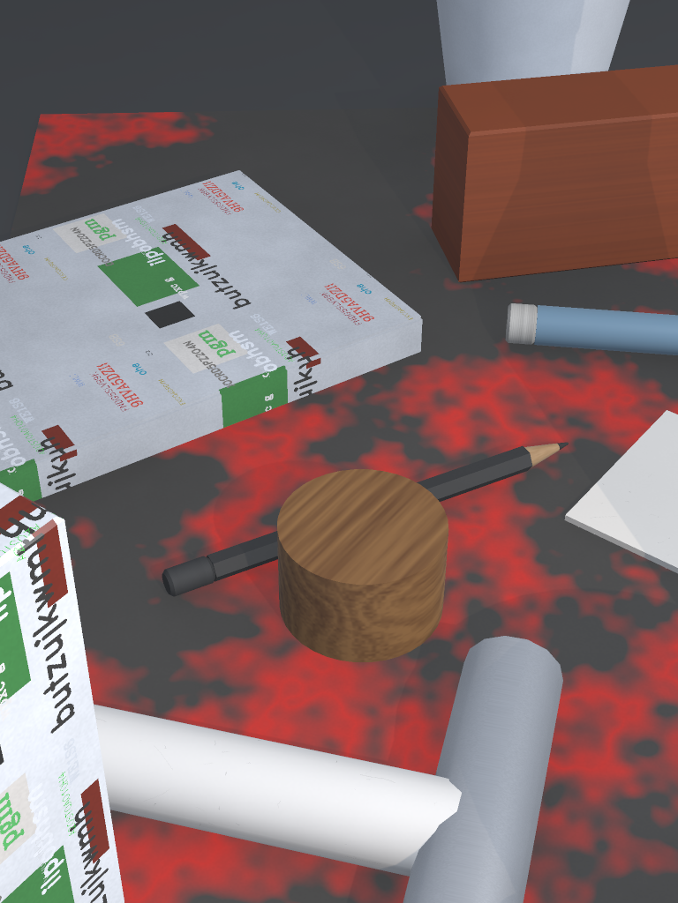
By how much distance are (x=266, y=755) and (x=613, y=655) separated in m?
0.115

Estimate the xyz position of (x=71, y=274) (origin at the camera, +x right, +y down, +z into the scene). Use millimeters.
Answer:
(-100, -66, 536)

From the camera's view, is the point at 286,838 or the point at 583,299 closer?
the point at 286,838

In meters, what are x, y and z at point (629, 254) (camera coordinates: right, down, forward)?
(0.116, -0.078, 0.569)

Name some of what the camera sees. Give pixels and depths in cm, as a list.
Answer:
- cylinder (362,564): 39.3 cm

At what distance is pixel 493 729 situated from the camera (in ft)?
1.163

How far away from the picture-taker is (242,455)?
478mm

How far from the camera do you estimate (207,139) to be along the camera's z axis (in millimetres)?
654

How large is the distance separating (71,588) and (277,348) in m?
0.282

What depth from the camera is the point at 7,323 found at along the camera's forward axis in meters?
0.511

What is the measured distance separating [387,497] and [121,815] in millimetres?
117

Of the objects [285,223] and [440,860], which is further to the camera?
[285,223]

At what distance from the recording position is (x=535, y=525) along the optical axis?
0.452 m

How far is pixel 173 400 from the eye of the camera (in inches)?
18.75

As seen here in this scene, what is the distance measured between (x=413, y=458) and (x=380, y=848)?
6.57 inches

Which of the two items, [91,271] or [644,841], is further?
[91,271]

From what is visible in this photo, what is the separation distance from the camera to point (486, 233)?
54.8 centimetres

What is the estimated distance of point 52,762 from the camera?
239mm
